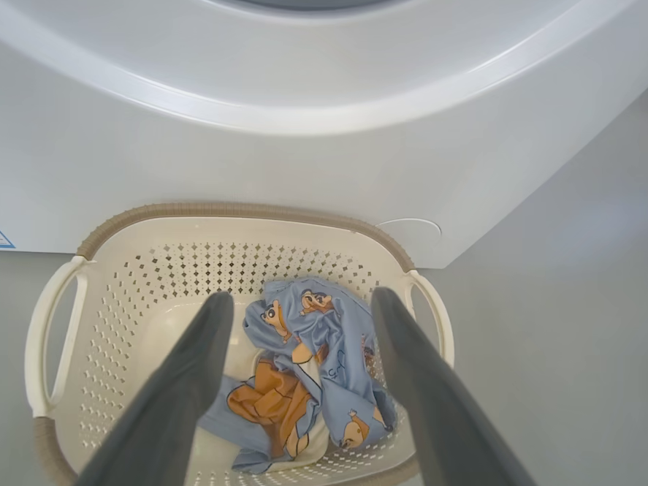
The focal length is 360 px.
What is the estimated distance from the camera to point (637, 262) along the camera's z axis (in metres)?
0.69

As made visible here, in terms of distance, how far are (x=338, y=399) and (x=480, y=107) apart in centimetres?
26.8

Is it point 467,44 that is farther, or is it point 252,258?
point 252,258

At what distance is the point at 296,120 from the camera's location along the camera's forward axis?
0.886 feet

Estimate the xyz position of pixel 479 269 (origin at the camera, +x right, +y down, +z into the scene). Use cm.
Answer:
(23.7, 4.0, 56.1)

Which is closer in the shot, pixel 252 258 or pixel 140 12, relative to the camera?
pixel 140 12

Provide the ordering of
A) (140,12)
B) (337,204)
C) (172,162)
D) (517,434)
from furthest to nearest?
1. (517,434)
2. (337,204)
3. (172,162)
4. (140,12)

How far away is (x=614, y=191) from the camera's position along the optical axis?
80.2 centimetres

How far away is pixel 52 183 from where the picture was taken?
0.27 metres

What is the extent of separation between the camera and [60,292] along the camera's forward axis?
234 mm

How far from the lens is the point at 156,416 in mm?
66

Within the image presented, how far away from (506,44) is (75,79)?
0.920 feet

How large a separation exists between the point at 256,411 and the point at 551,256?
0.55 metres

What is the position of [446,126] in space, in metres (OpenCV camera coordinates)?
(0.095, -0.091, 0.282)

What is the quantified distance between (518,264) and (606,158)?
517 mm

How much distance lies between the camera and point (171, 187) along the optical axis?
29.9 centimetres

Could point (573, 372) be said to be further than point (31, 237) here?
Yes

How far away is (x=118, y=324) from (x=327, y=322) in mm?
192

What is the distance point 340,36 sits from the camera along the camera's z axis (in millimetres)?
227

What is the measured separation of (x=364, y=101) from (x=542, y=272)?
493 mm

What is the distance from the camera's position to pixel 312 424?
1.121 feet

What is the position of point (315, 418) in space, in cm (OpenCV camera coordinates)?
(-0.9, 16.6, 34.5)

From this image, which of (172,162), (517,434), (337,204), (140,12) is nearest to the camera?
(140,12)
